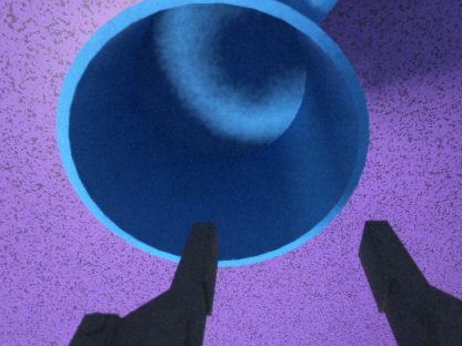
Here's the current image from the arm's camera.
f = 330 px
What left-right shift would put the TCP in line with the mug? I need it in mm. Just the number. Count left as positive.
26
Please give the three-axis offset from the jaws to point [254, 304]. I need it in mm. Just the number. Use signs: + is left and down and forward.
11, 149, 88
Quick check: fingertips to the mug, along the approach axis, how far? I need it in mm. Just the number.
82
